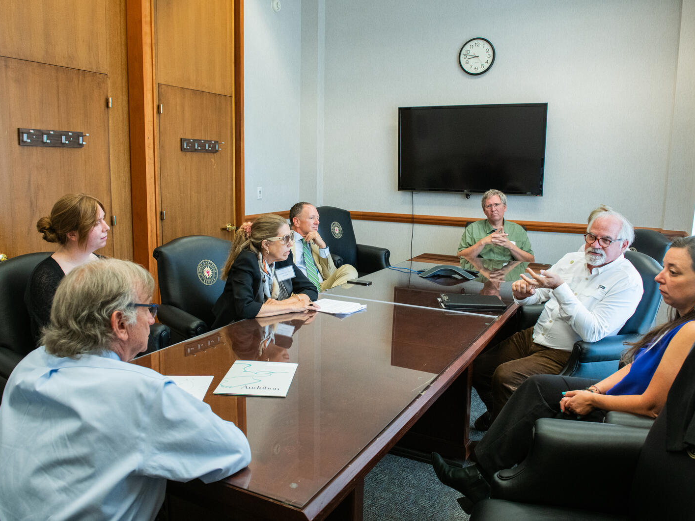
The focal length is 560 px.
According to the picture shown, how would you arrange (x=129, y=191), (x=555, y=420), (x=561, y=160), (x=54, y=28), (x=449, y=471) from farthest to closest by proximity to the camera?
(x=561, y=160) > (x=129, y=191) > (x=54, y=28) > (x=449, y=471) > (x=555, y=420)

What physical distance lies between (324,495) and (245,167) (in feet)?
12.6

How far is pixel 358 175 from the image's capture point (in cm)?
545

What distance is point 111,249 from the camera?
3.56 metres

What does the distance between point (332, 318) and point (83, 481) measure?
4.66 feet

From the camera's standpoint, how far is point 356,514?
138 centimetres

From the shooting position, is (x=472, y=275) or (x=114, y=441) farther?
(x=472, y=275)

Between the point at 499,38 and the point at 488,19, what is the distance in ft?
0.60

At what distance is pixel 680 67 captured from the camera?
4103 mm

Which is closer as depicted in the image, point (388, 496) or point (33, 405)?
point (33, 405)

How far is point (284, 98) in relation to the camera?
519cm

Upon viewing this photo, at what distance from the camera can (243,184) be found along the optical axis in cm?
461

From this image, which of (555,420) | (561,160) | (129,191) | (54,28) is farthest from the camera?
(561,160)

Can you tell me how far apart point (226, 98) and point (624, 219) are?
3081 millimetres

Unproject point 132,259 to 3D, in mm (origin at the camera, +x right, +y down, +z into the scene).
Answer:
(-1452, -10, 3770)

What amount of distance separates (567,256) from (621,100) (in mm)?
2207

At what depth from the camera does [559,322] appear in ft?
8.54

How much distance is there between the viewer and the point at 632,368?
1.80 meters

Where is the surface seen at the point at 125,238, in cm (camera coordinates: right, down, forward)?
(-146, -14, 369)

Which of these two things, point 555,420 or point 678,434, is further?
point 555,420

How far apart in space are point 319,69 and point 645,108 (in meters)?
2.88

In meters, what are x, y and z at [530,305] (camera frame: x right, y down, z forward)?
(0.97, 0.24, 2.96)

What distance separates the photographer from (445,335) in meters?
2.20
